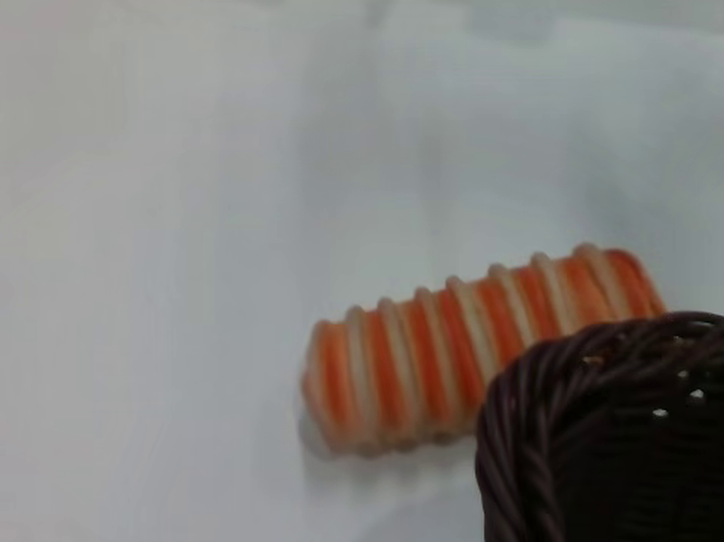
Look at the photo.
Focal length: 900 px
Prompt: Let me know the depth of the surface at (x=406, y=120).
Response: The surface at (x=406, y=120) lies at roughly 52.1 cm from the camera.

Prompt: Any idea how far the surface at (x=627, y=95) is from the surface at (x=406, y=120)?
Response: A straight line from the surface at (x=627, y=95) to the surface at (x=406, y=120) would be 13.1 cm long.

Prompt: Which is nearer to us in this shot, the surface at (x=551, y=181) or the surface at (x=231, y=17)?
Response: Between the surface at (x=551, y=181) and the surface at (x=231, y=17), the one closer to the camera is the surface at (x=551, y=181).

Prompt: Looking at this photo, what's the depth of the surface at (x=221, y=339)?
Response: In camera coordinates, the surface at (x=221, y=339) has a depth of 43.4 cm.

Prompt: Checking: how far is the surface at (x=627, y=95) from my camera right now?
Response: The surface at (x=627, y=95) lies at roughly 53.3 cm from the camera.

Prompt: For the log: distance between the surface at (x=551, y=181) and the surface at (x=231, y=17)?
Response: The surface at (x=231, y=17) lies at a distance from the surface at (x=551, y=181) of about 23.0 cm.

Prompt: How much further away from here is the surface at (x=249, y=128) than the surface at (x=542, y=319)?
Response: The surface at (x=249, y=128) is more remote from the camera than the surface at (x=542, y=319) by 14.8 cm.

